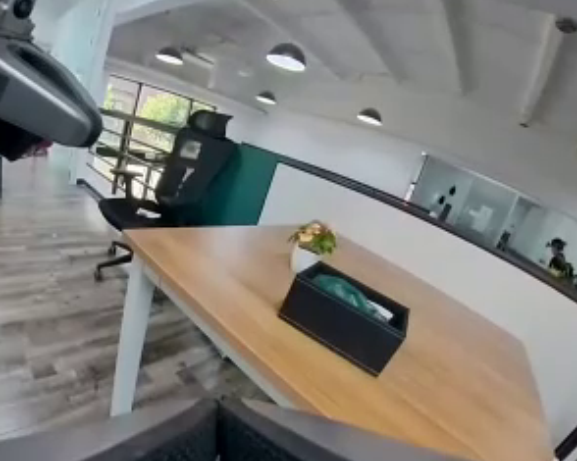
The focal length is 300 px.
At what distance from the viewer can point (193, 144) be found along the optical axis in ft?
6.24

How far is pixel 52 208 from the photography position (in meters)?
2.25

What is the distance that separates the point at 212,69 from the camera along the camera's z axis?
585.7 cm

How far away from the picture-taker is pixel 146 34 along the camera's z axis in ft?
15.34

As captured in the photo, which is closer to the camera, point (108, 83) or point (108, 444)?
point (108, 444)

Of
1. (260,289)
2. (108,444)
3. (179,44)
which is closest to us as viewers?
(108,444)

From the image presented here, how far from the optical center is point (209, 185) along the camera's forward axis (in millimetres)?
1821

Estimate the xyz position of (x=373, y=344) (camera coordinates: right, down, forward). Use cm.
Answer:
(14.4, 18.3, 47.1)

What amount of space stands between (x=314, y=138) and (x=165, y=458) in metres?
7.18

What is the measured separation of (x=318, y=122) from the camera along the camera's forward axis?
679.8cm

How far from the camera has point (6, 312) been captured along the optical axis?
3.346 feet

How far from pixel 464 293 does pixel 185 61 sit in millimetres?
6350

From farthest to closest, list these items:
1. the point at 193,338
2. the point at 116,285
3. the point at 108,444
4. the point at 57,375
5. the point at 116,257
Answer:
the point at 116,257 → the point at 116,285 → the point at 193,338 → the point at 57,375 → the point at 108,444

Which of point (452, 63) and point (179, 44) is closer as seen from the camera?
point (452, 63)

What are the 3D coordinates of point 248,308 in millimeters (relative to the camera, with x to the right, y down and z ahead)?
(-71, 144, 528)

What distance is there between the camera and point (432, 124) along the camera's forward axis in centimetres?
590.6

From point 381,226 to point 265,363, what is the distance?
104.7 cm

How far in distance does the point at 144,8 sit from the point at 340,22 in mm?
3061

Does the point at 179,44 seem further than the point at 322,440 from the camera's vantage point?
Yes

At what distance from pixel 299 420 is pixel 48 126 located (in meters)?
0.20

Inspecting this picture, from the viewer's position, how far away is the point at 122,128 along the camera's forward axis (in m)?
2.89

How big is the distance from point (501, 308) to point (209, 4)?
18.325 ft

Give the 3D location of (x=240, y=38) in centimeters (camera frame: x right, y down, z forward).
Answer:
(-81.3, -381.7, 533.8)
